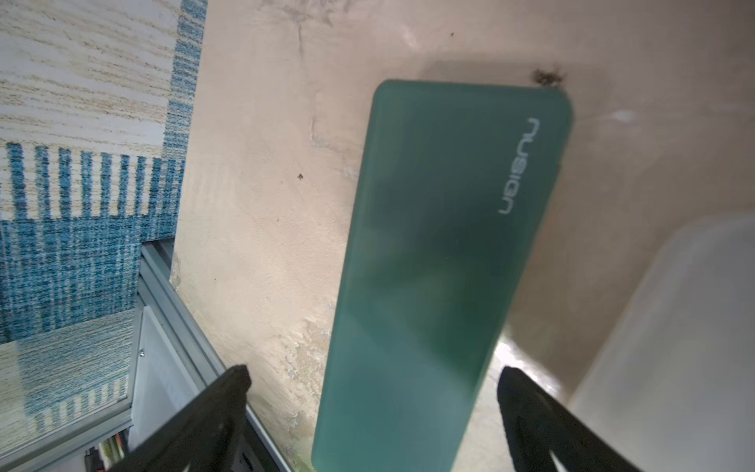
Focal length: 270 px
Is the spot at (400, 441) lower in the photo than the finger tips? yes
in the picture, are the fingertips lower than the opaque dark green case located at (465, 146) yes
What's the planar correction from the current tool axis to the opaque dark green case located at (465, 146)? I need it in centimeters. right: 3.0, up: 7.3
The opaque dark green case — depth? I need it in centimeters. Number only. 8.8
